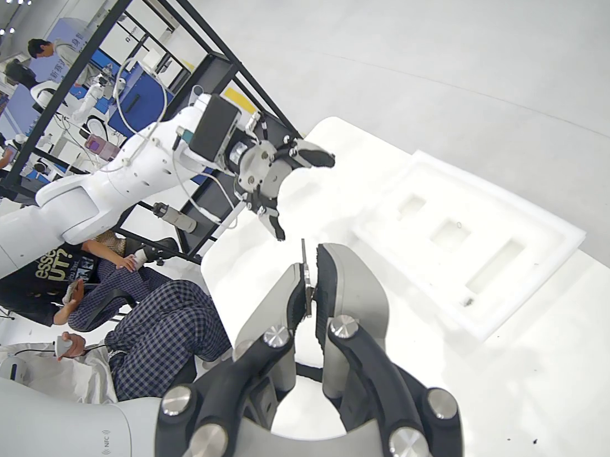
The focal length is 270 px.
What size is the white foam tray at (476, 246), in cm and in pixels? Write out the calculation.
Actual size ~ 30.2 cm
Edges: (401, 172), (535, 291)
Apparent size = sqrt((535 - 401)**2 + (291 - 172)**2) = 179 px
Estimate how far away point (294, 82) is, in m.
2.093
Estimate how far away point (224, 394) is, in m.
0.069
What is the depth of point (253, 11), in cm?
317.3
